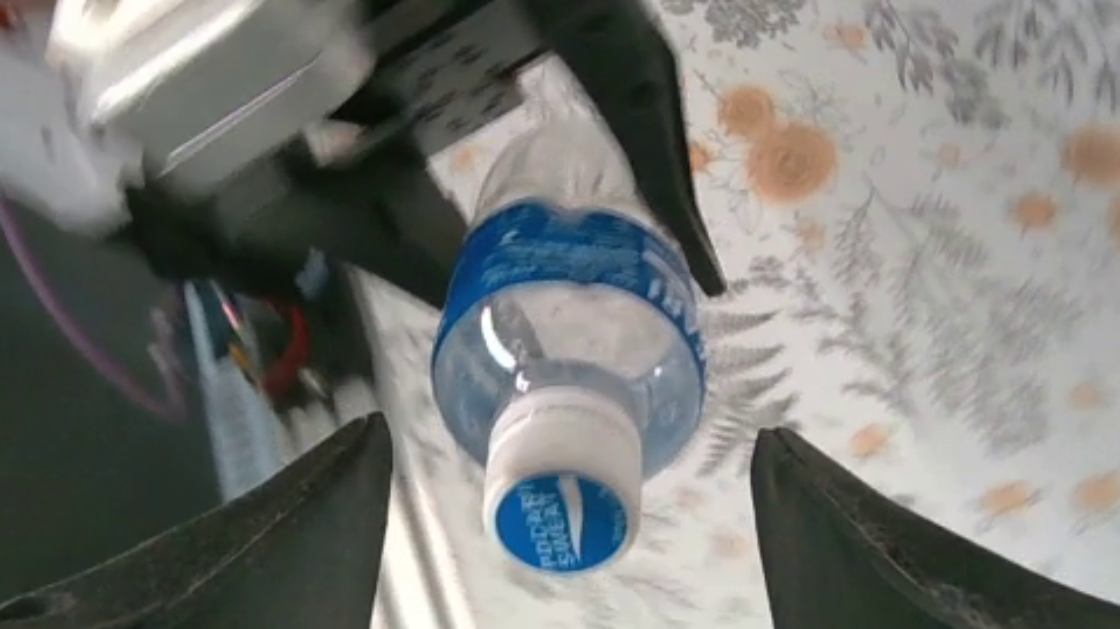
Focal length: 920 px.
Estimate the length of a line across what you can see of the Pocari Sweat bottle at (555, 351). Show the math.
Physical span: about 6.4 cm
Endpoints: (435, 399), (694, 297)
Span in pixels = sqrt((694 - 435)^2 + (399 - 297)^2) = 278 px
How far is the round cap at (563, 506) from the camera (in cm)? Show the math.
Physical span: about 3.5 cm
Endpoints: (563, 389), (563, 571)
Span in pixels = 571 - 389 = 182 px
Distance = focal length * physical span / span in pixels = 920 * 3.5 / 182 = 17.7 cm
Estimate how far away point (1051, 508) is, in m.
0.388
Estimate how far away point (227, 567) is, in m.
0.086
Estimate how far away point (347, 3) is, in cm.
15.2
